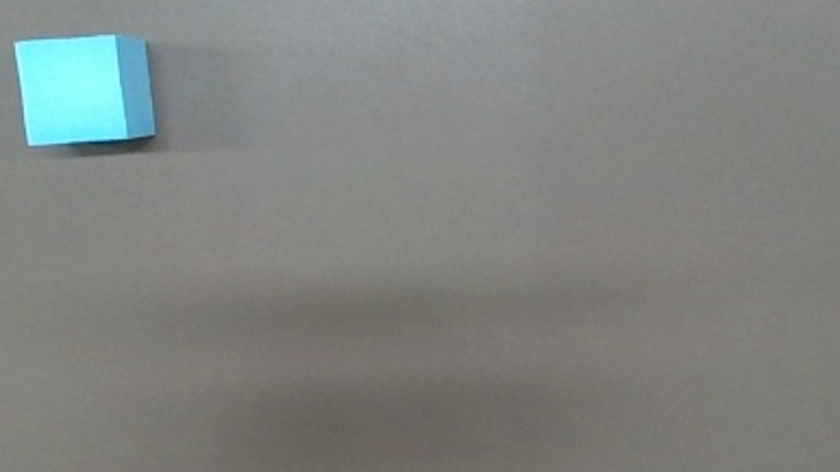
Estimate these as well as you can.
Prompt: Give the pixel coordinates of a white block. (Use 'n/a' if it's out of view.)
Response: n/a

